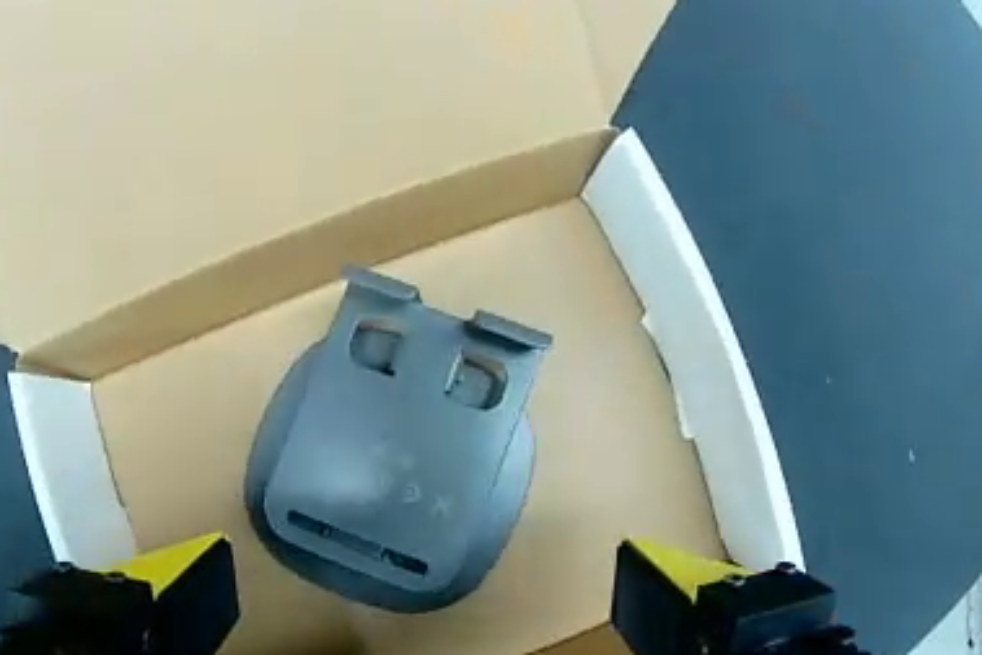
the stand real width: 8.2 cm
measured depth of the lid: 10.3 cm
